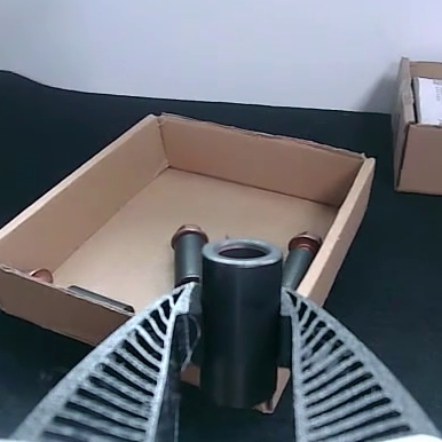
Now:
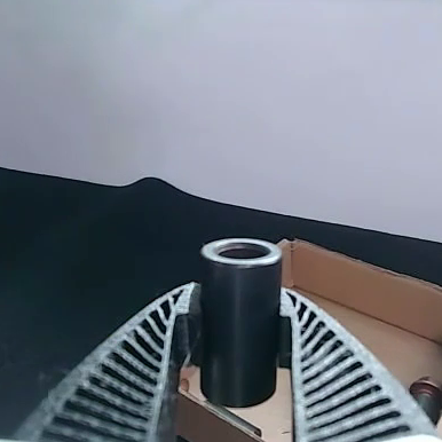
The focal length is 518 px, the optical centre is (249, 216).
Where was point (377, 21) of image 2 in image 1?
out of view
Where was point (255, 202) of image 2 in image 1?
[125, 87]
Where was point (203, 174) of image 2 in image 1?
[60, 60]
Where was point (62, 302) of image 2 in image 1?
out of view
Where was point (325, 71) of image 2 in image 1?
out of view
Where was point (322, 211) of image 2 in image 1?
[198, 89]
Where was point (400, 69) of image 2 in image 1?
out of view
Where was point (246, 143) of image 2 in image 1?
[102, 17]
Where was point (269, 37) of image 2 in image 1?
out of view
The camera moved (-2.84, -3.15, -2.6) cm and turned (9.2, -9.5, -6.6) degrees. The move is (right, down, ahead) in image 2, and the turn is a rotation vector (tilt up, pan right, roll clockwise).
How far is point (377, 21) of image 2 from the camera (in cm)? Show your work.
Same point in image 1: out of view, so can't triangulate
Estimated depth ~ 39.8 cm
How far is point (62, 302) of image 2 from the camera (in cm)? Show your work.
Same point in image 1: out of view, so can't triangulate
Estimated depth ~ 38.8 cm
